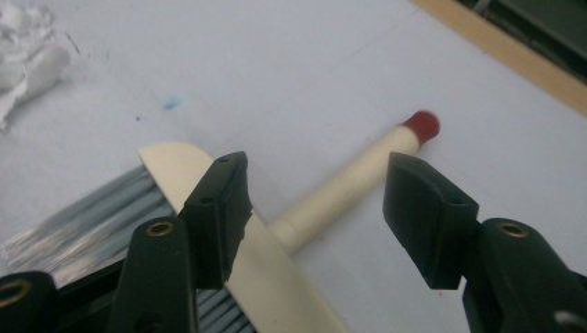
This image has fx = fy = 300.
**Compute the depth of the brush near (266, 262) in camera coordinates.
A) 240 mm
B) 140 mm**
B

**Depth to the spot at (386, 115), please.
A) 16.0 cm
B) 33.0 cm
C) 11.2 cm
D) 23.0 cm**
D

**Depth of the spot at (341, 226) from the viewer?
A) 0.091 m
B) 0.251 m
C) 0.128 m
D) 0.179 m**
D

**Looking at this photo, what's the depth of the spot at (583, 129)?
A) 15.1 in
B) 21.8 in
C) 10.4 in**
C

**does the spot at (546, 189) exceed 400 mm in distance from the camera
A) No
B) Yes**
A

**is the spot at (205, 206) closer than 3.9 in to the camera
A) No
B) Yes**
B

